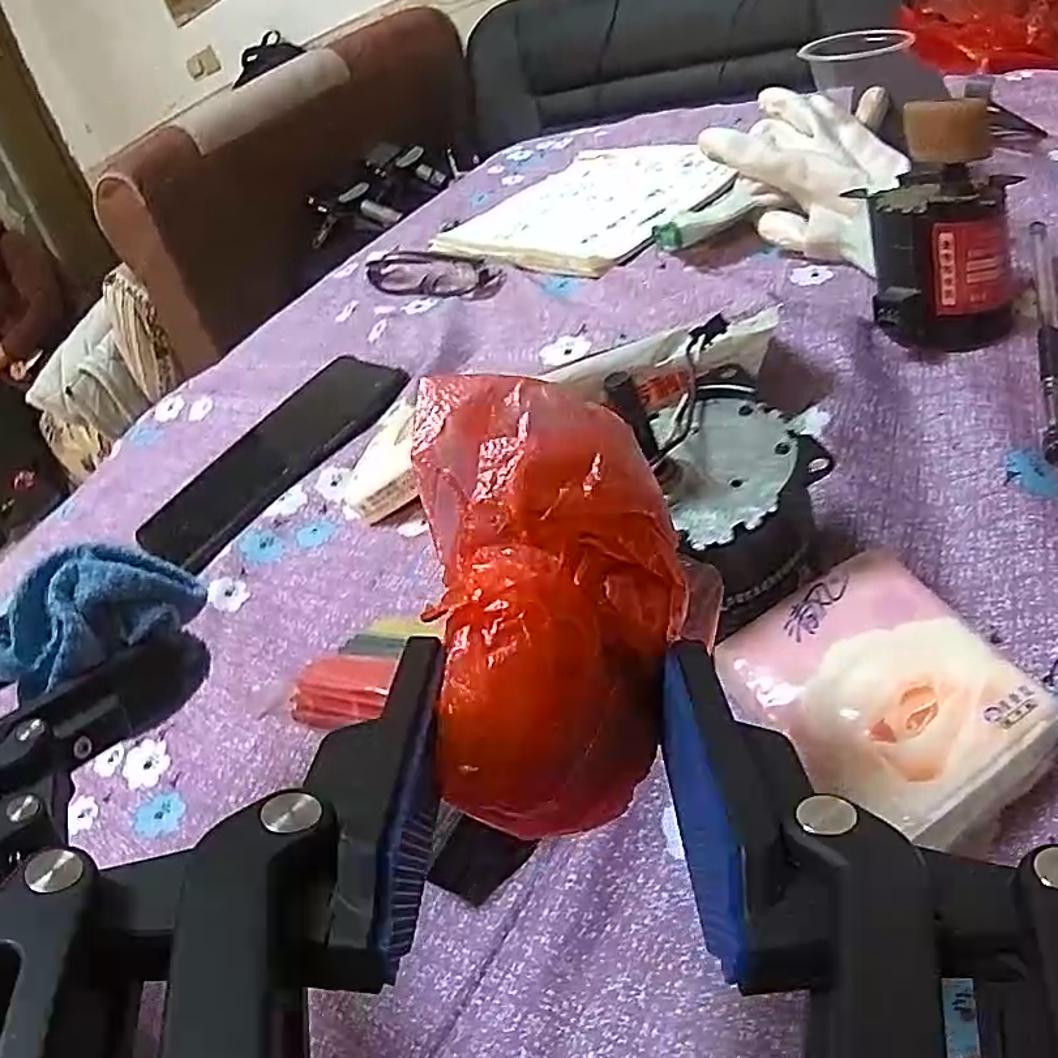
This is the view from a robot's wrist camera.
Question: In a list sorted by increasing x-coordinate, would an object exactly at the image centre come before or after the pink tissue pack?
Answer: before

Question: To drag a selection box from the center of the black round motor to the center of the pink tissue pack in top-origin pixel coordinates, would the y displacement be negative or positive?
Answer: positive

